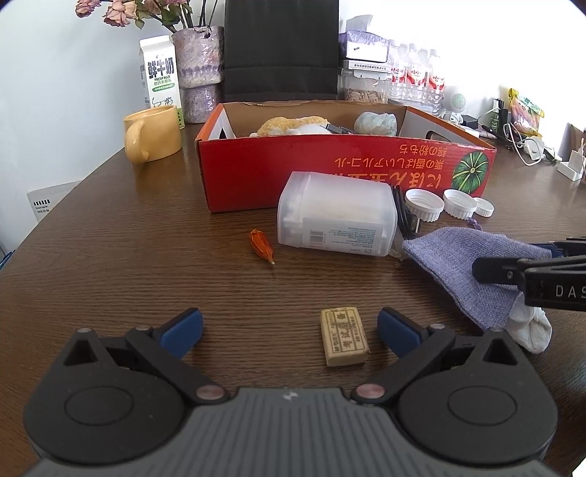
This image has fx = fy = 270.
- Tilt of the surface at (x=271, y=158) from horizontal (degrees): 87 degrees
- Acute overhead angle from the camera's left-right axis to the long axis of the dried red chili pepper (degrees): 63 degrees
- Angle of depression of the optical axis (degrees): 37 degrees
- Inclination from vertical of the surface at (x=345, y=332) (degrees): 87 degrees
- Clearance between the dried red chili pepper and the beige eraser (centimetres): 5.9 cm
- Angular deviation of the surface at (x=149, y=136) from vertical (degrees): 6 degrees
